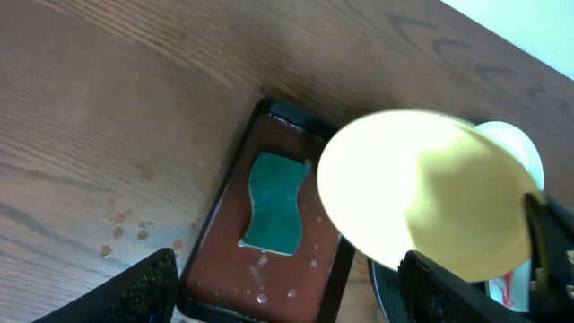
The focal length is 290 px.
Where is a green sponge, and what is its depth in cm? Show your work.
Position in the image: (278, 174)
Edge pixels: (268, 251), (283, 157)
Span in the image = √((283 - 268)² + (251 - 157)²) = 95 px
True span ≈ 11.6 cm
Depth = focal length × true span / span in the image = 290 × 11.6 / 95 = 35.4 cm
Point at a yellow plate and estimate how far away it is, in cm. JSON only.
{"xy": [423, 185], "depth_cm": 25.5}
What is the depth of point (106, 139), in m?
0.345
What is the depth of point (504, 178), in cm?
21.0
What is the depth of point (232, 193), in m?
0.374
